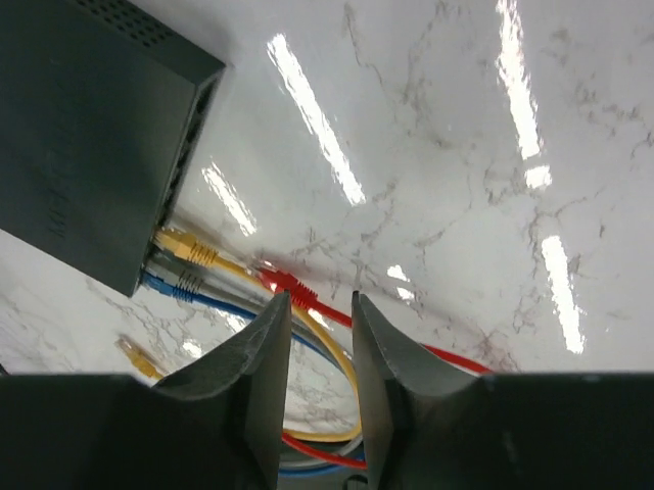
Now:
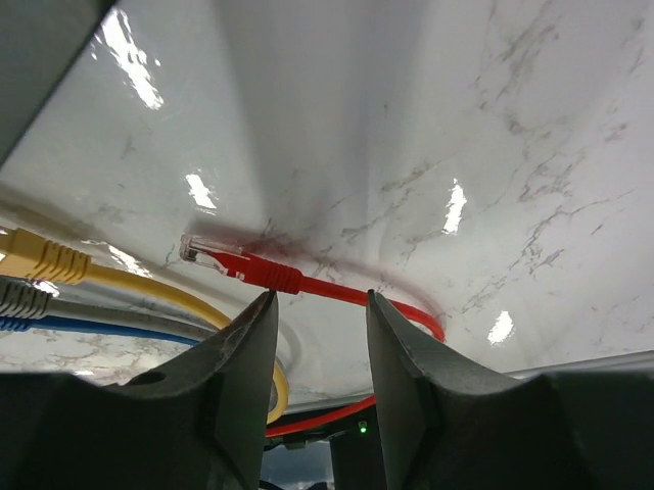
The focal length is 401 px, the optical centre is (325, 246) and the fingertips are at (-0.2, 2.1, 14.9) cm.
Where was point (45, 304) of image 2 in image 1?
[199, 284]
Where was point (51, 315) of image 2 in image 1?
[203, 294]
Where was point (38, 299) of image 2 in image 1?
[197, 280]
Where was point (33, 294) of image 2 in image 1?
[195, 277]
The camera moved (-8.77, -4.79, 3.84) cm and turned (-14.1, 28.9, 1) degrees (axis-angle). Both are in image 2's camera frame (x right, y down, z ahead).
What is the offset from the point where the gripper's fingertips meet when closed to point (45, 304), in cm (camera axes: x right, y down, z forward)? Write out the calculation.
In image 1: (199, 284)
Lens distortion: small
Without the rotation = (199, 284) rotated by (14.1, -28.9, -1) degrees = (-98, 183)
Parallax in x = -98 − 45 = -143 px
Pixels from centre = -98 − 325 = -423 px
Depth = (focal length × move right − pixels from centre × move ahead) ÷ parallax = (401 × (-8.77) − (-423) × 3.84) ÷ (-143) = (-3516.77 − (-1624.32)) ÷ (-143) = -1892.45 ÷ (-143) = 13.2 cm
Right of the camera = (x − centre x) × depth ÷ focal length = (45 − 325) × 13.2 ÷ 401 = -9.2 cm
Down from the camera = (y − centre y) × depth ÷ focal length = (304 − 246) × 13.2 ÷ 401 = 1.9 cm
Offset = (right, down, depth) − fingertips = (-9.2, 1.9, 13.2) − (-0.2, 2.1, 14.9) = (-9.0, -0.2, -1.7) cm
Is that point where the fingertips would close? no
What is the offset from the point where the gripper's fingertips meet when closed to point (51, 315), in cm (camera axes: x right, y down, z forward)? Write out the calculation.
In image 1: (203, 294)
Lens distortion: small
Without the rotation = (203, 294) rotated by (14.1, -28.9, -1) degrees = (-88, 197)
Parallax in x = -88 − 51 = -139 px
Pixels from centre = -88 − 325 = -413 px
Depth = (focal length × move right − pixels from centre × move ahead) ÷ parallax = (401 × (-8.77) − (-413) × 3.84) ÷ (-139) = (-3516.77 − (-1585.92)) ÷ (-139) = -1930.85 ÷ (-139) = 13.9 cm
Right of the camera = (x − centre x) × depth ÷ focal length = (51 − 325) × 13.9 ÷ 401 = -9.5 cm
Down from the camera = (y − centre y) × depth ÷ focal length = (315 − 246) × 13.9 ÷ 401 = 2.4 cm
Offset = (right, down, depth) − fingertips = (-9.5, 2.4, 13.9) − (-0.2, 2.1, 14.9) = (-9.3, 0.3, -1.0) cm
Is that point where the fingertips would close? no
